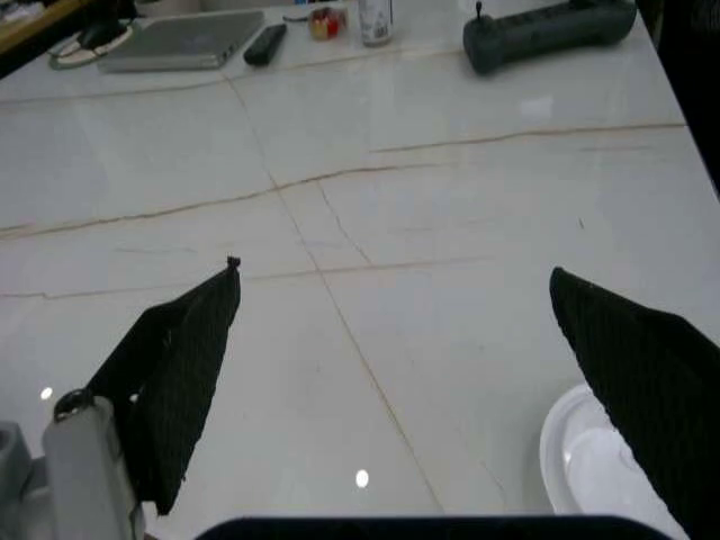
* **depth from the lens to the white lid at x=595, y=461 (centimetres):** 21.7
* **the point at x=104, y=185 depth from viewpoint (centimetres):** 49.8
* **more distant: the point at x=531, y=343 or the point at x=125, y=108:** point at x=125, y=108
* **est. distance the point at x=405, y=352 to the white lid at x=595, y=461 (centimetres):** 13.0
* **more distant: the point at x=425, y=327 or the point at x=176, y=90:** point at x=176, y=90
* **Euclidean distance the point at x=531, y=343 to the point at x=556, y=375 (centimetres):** 2.3
